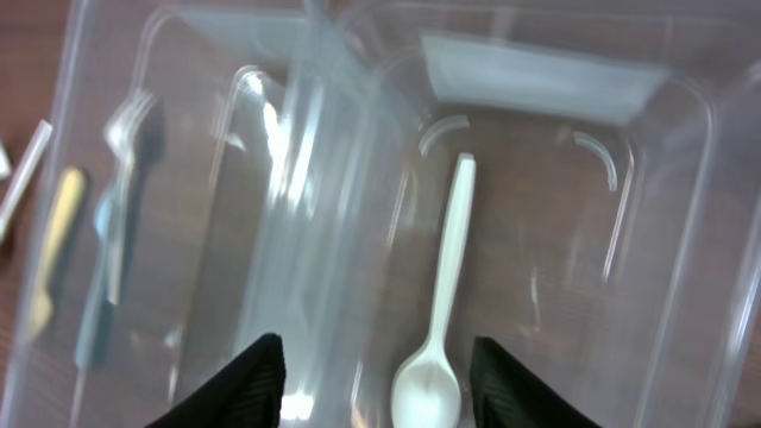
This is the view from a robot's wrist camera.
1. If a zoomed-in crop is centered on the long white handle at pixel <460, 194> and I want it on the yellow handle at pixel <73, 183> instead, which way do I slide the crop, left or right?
Left
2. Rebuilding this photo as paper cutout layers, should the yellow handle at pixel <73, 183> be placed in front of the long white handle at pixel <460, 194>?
No
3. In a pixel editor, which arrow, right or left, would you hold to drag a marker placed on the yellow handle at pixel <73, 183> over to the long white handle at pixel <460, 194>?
Right
